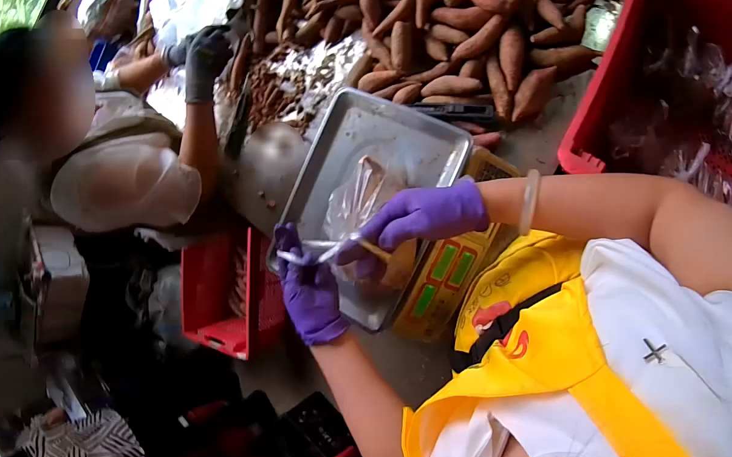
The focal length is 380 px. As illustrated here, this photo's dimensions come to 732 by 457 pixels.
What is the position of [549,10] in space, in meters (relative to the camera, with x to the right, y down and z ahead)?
(0.321, -0.373, 0.505)

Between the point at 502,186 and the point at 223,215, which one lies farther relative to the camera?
the point at 223,215

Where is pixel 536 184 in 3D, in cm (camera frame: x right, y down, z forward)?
(17.2, -4.3, 34.7)

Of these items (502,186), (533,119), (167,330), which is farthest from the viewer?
(167,330)

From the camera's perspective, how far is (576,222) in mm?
334

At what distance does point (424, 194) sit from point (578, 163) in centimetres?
30.9

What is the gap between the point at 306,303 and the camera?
0.482 m

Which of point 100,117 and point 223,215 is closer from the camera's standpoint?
point 100,117

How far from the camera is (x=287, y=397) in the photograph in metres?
1.967

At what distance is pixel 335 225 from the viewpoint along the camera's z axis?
0.488 meters

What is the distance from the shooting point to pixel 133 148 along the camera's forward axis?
22.12 inches

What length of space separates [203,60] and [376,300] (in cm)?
54.7

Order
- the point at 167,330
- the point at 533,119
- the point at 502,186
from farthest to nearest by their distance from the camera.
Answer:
the point at 167,330 → the point at 533,119 → the point at 502,186

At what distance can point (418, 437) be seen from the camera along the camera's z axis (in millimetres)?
255

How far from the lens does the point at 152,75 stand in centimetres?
72.2

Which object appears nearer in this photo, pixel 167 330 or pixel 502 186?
pixel 502 186

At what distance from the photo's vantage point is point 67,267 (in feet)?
4.561

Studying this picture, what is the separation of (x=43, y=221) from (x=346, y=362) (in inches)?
75.01

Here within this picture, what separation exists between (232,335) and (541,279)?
5.360 feet

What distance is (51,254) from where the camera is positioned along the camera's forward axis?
135.4cm

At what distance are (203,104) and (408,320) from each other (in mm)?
547

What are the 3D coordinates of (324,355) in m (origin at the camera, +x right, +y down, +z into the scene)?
(-0.054, 0.170, 0.479)

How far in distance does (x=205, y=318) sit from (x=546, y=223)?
1812 millimetres
